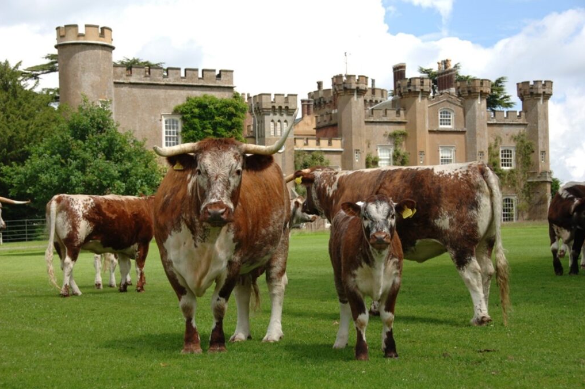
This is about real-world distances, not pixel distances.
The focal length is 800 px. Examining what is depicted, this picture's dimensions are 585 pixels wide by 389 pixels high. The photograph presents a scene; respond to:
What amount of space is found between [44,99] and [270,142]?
17676mm

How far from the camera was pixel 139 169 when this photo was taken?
144ft

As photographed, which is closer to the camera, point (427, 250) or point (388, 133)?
point (427, 250)

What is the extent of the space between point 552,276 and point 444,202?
7.45 m

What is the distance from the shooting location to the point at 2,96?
57.4 meters

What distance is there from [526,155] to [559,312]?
67851mm

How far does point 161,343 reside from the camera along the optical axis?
10.1m

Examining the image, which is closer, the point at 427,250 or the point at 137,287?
the point at 427,250

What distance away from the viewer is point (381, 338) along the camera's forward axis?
9.87 meters

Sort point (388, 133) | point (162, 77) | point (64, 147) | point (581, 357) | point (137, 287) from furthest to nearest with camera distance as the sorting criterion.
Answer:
point (388, 133)
point (162, 77)
point (64, 147)
point (137, 287)
point (581, 357)

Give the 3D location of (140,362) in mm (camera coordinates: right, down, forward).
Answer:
(-1638, 1808, 8632)

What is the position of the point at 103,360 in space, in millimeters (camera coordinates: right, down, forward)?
(-2083, 1827, 8843)

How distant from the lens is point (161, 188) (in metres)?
9.88

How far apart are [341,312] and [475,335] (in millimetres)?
2024

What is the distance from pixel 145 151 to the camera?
1881 inches

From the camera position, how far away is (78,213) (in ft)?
56.5

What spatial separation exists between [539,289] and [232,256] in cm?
847

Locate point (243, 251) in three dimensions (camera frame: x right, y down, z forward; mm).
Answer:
(-571, 662, 9383)

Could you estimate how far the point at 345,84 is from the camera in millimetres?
69068

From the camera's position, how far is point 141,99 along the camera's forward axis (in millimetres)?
58290

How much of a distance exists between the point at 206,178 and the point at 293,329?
11.0 feet

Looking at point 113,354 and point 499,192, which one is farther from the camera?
point 499,192

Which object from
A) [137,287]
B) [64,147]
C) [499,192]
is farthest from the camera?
[64,147]
